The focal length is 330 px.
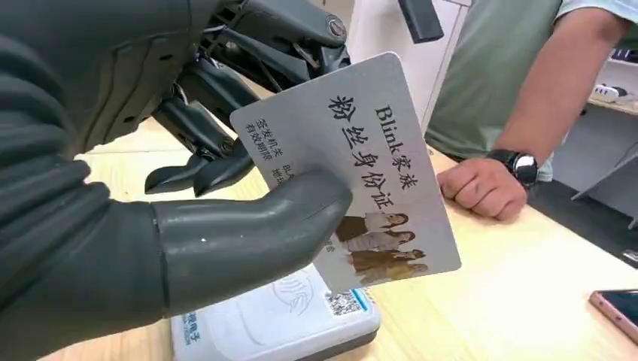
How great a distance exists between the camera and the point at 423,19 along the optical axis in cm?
41.3

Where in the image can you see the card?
(376, 173)

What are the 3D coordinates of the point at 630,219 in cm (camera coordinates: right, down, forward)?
(224.0, 26.4, 231.9)

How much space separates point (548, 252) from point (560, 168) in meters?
2.85

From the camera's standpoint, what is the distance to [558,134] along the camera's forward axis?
0.47 m

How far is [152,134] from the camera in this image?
0.42m

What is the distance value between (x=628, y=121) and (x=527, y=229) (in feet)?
8.66

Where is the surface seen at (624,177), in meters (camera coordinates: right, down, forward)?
(2.148, -0.032, 2.266)

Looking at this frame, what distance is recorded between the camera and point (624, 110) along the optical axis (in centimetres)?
211.5

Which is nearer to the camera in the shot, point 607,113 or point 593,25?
point 593,25

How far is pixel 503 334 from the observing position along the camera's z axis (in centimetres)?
24.9

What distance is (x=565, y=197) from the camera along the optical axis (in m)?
2.54

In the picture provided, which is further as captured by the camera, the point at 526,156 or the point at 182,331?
the point at 526,156

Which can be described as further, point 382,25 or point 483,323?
point 382,25

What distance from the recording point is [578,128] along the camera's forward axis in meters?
2.48

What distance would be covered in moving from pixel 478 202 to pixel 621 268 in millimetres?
180

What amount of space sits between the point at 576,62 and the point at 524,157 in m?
0.18

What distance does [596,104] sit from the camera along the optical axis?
89.45 inches
